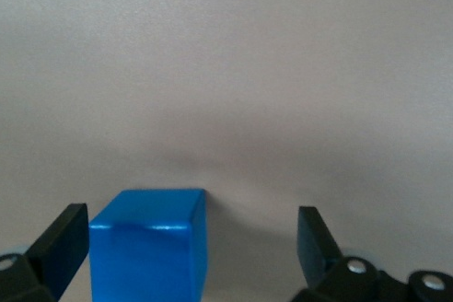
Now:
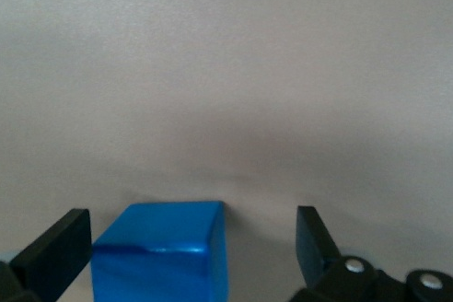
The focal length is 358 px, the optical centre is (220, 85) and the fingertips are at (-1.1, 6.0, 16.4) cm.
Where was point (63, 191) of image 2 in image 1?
[62, 176]
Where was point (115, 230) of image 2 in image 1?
[108, 211]
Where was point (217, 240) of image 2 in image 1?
[199, 222]
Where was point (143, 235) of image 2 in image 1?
[132, 215]
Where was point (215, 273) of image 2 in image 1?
[196, 249]
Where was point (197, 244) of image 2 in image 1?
[180, 223]
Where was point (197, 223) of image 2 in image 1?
[181, 207]
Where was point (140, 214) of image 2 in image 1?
[130, 199]
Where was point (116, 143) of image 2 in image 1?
[111, 135]
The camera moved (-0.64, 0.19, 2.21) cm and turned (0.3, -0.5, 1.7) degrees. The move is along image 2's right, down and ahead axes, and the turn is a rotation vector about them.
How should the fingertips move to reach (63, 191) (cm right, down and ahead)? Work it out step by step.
In image 1: (62, 176)
Lens distortion: small
Without the rotation = (62, 176) rotated by (-0.3, 0.5, -1.7) degrees = (68, 182)
Parallax in y = 182 − 191 = -9 px, too small to triangulate
Depth ≈ 19.1 cm
Right of the camera = (x − centre x) × depth / focal length = (63 − 220) × 19.1 / 358 = -8.4 cm
Down from the camera = (y − centre y) × depth / focal length = (191 − 85) × 19.1 / 358 = 5.7 cm
Offset = (right, down, depth) − fingertips = (-8.4, 5.7, 19.1) − (-1.1, 6.0, 16.4) = (-7.3, -0.3, 2.7) cm
Would closing now pinch that exact spot? no
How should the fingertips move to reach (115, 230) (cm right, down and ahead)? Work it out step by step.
In image 1: (108, 211)
Lens distortion: small
Without the rotation = (108, 211) rotated by (-0.3, 0.5, -1.7) degrees = (115, 216)
Parallax in y = 216 − 230 = -14 px
Pixels from centre = 216 − 85 = 131 px
Depth = (focal length × move down − pixels from centre × move ahead) / parallax = (358 × 0.19 − 131 × 2.21) / (-14) = (68.02 − 289.51) / (-14) = -221.49 / (-14) = 15.8 cm
Right of the camera = (x − centre x) × depth / focal length = (115 − 220) × 15.8 / 358 = -4.6 cm
Down from the camera = (y − centre y) × depth / focal length = (230 − 85) × 15.8 / 358 = 6.4 cm
Offset = (right, down, depth) − fingertips = (-4.6, 6.4, 15.8) − (-1.1, 6.0, 16.4) = (-3.5, 0.4, -0.6) cm
Would closing now pinch that exact spot? maybe
